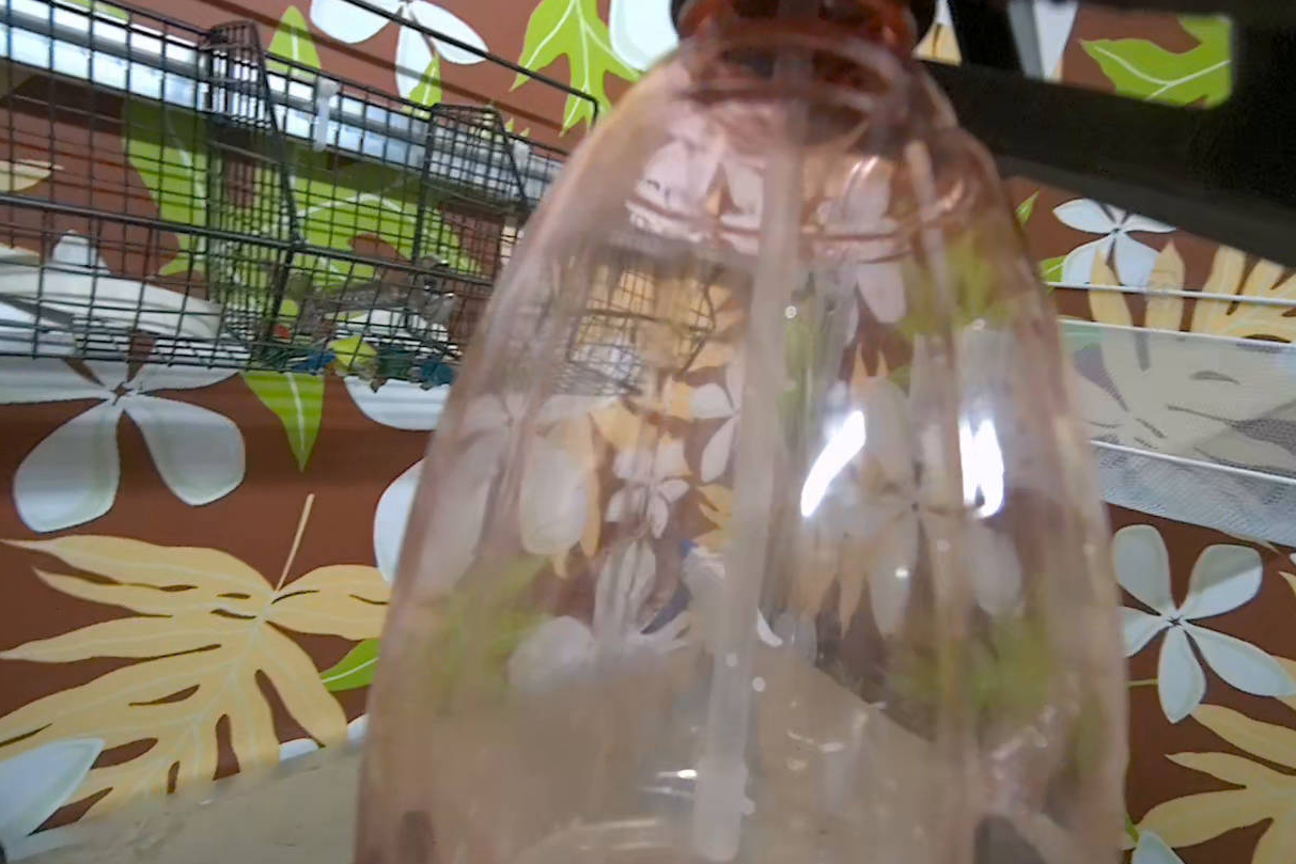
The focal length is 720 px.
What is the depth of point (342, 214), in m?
0.432
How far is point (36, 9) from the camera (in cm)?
30.0
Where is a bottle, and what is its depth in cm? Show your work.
Pixel: (723, 432)
Opposite edges: (406, 539), (1104, 539)
Apparent span = 1104 - 406 = 698 px
Physical span ≈ 6.0 cm
Distance from the camera = focal length × physical span / apparent span = 720 × 6.0 / 698 = 6.2 cm
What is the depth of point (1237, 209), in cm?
8.2
